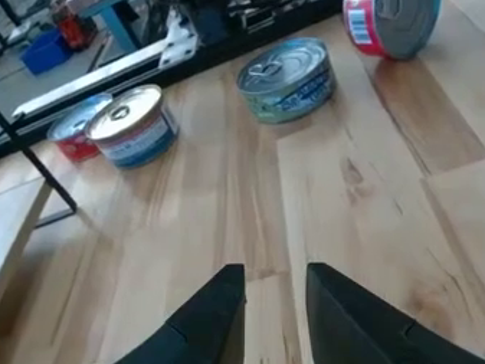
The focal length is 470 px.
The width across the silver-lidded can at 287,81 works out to 7.7 cm.
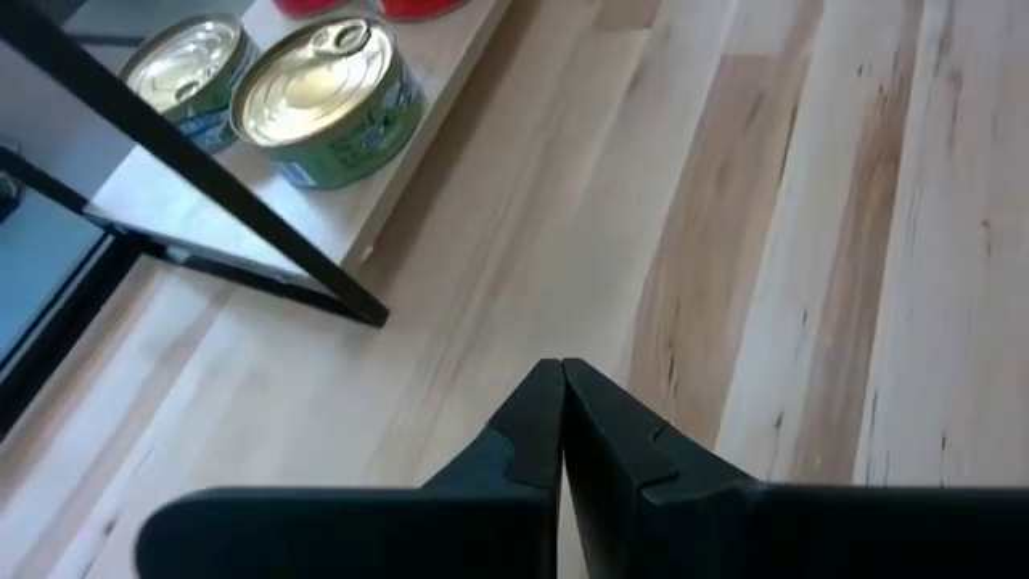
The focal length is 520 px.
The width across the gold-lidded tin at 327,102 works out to 7.4 cm.
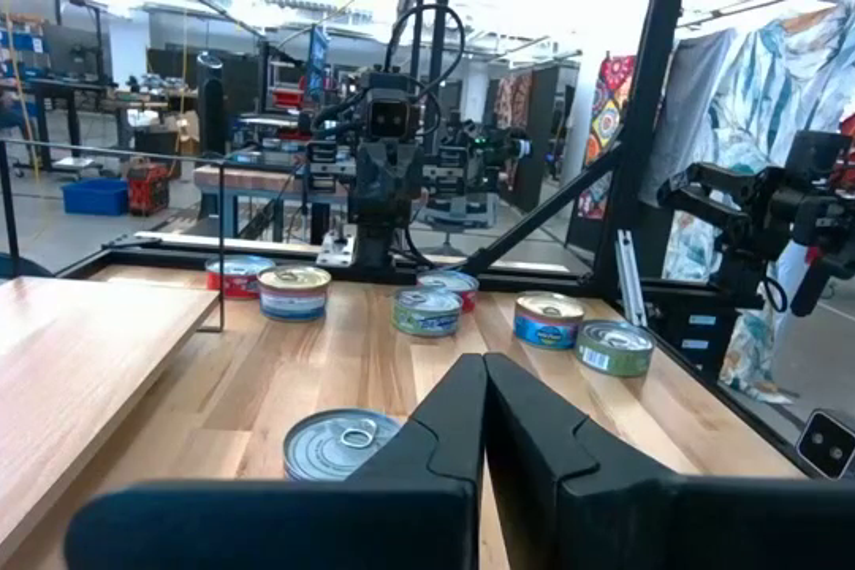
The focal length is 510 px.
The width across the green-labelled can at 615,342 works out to 7.8 cm.
